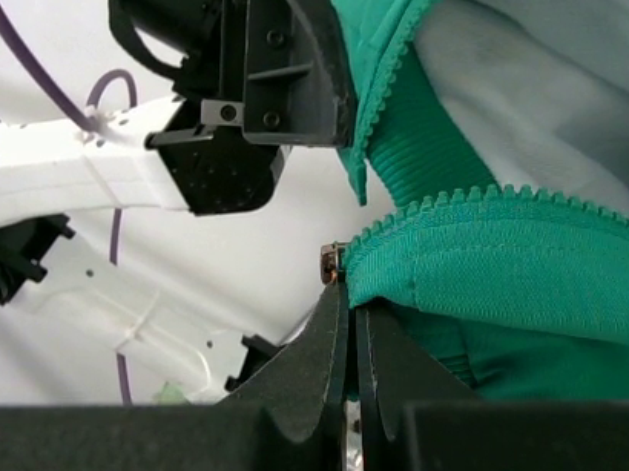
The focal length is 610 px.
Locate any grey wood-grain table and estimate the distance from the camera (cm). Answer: I can't see the grey wood-grain table here.
